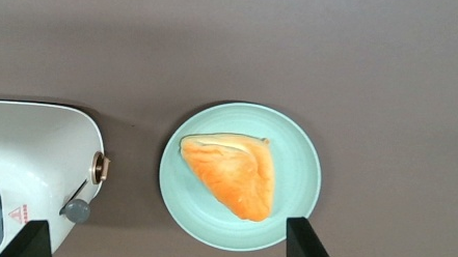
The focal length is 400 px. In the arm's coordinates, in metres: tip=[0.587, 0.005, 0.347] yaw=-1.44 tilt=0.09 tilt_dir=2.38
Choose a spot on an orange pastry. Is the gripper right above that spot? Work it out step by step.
Orange pastry: pixel (232, 172)
Spot straight below the gripper: (212, 70)
Offset right in the image ≈ 0.024 m
Offset up in the image ≈ -0.114 m
Image right, in the arm's axes = (cos(yaw), sin(yaw)) = (cos(-1.44), sin(-1.44)) = (0.130, -0.991)
Image up, in the arm's axes = (-sin(yaw), cos(yaw)) = (0.991, 0.130)
Move = offset right * image right + offset up * image up = 0.024 * (0.130, -0.991) + (-0.114) * (0.991, 0.130) = (-0.110, -0.039) m
Target = tip + move = (0.587, 0.005) + (-0.110, -0.039) = (0.477, -0.034) m
Distance to move = sqrt((-0.110)^2 + (-0.039)^2) = 0.117 m
Lined up (within 0.02 m)? 0.117 >= 0.02, so no
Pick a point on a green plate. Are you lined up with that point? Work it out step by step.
Green plate: pixel (297, 173)
Spot straight below the gripper: (212, 70)
Offset right in the image ≈ 0.108 m
Offset up in the image ≈ -0.131 m
Image right, in the arm's axes = (cos(yaw), sin(yaw)) = (cos(-1.44), sin(-1.44)) = (0.130, -0.991)
Image up, in the arm's axes = (-sin(yaw), cos(yaw)) = (0.991, 0.130)
Move = offset right * image right + offset up * image up = 0.108 * (0.130, -0.991) + (-0.131) * (0.991, 0.130) = (-0.116, -0.124) m
Target = tip + move = (0.587, 0.005) + (-0.116, -0.124) = (0.471, -0.119) m
Distance to move = sqrt((-0.116)^2 + (-0.124)^2) = 0.170 m
Lined up (within 0.02 m)? 0.170 >= 0.02, so no
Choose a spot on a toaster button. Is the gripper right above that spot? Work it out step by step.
Toaster button: pixel (78, 210)
Spot straight below the gripper: (212, 70)
Offset right in the image ≈ -0.124 m
Offset up in the image ≈ -0.113 m
Image right, in the arm's axes = (cos(yaw), sin(yaw)) = (cos(-1.44), sin(-1.44)) = (0.130, -0.991)
Image up, in the arm's axes = (-sin(yaw), cos(yaw)) = (0.991, 0.130)
Move = offset right * image right + offset up * image up = -0.124 * (0.130, -0.991) + (-0.113) * (0.991, 0.130) = (-0.128, 0.108) m
Target = tip + move = (0.587, 0.005) + (-0.128, 0.108) = (0.459, 0.113) m
Distance to move = sqrt((-0.128)^2 + 0.108^2) = 0.167 m
Lined up (within 0.02 m)? 0.167 >= 0.02, so no
